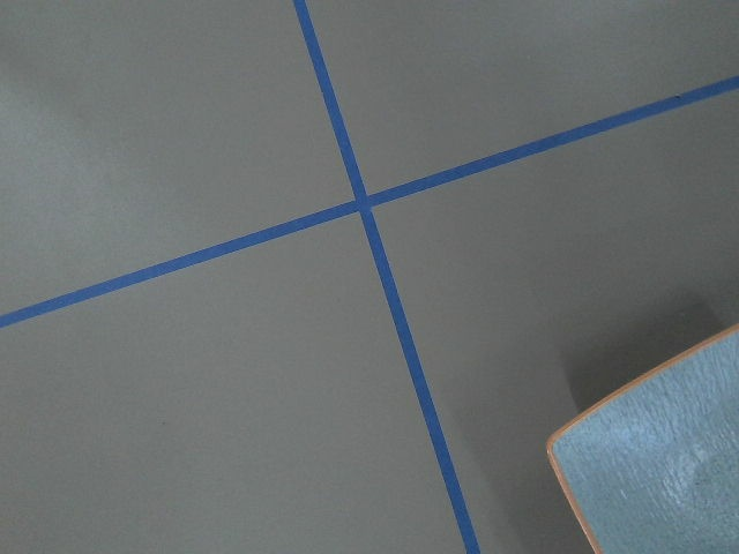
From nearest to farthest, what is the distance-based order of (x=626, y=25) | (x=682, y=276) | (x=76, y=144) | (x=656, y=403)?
(x=656, y=403) → (x=682, y=276) → (x=626, y=25) → (x=76, y=144)

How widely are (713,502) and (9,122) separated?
25.34 inches

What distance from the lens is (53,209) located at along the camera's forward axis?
0.468 metres

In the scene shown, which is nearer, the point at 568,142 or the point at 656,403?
the point at 656,403

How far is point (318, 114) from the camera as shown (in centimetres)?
45.8

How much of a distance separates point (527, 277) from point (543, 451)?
134 mm

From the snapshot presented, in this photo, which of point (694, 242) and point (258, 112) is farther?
point (258, 112)

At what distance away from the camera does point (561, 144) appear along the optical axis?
436 millimetres

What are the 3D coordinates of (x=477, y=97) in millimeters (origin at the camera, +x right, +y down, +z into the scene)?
(90, -152, 447)

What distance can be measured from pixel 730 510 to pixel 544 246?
0.222 metres

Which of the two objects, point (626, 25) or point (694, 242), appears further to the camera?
point (626, 25)

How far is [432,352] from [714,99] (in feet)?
1.001

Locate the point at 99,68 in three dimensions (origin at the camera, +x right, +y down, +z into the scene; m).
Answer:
(-0.243, -0.190, 0.481)

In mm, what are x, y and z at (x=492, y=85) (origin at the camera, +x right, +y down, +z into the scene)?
(103, -161, 447)

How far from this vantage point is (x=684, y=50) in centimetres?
43.7

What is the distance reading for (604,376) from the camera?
1.347 ft

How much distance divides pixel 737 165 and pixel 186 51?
470 millimetres

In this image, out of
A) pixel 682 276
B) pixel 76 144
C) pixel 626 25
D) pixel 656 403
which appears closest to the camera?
pixel 656 403

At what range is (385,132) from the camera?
45.1 cm

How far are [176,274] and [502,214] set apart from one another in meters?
0.275

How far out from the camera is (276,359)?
0.435 metres

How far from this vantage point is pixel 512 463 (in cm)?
40.9

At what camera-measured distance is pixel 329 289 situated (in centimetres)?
43.8
